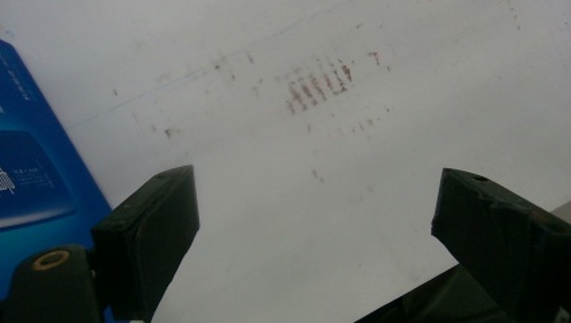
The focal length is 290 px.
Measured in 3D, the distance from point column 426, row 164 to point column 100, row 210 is 31.5cm.
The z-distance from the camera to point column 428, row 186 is 31.0cm.
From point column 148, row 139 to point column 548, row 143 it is 42.5cm.
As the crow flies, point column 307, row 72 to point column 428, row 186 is 17.5cm.
